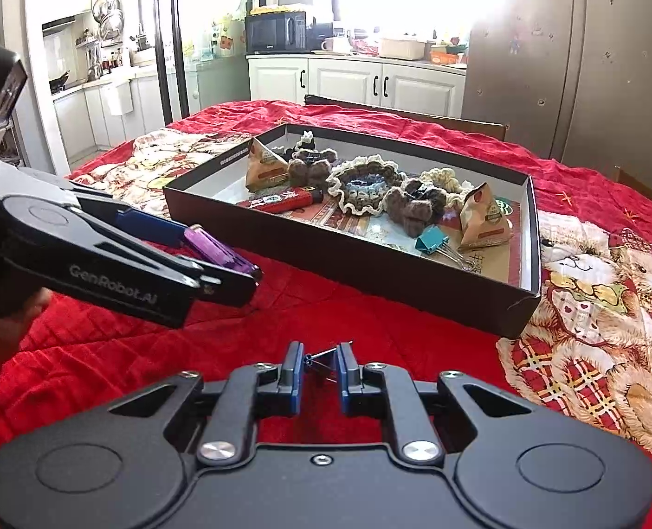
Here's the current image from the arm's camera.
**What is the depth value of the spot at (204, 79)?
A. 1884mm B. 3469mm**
A.

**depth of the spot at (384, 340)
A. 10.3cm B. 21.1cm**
B.

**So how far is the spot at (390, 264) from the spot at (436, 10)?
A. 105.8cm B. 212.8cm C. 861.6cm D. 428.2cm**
B.

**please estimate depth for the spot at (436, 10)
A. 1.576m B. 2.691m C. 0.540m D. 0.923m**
A.

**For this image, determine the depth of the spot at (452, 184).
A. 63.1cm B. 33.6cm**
B.

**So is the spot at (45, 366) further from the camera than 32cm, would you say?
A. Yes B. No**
B.

